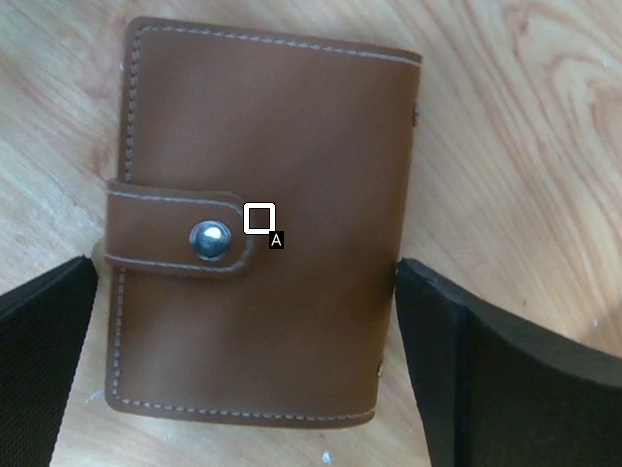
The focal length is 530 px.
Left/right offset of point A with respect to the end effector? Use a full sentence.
Relative to the jaws, the side-to-side position of point A is 0.005 m to the right.
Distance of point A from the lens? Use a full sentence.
In camera coordinates, point A has a depth of 0.132 m.
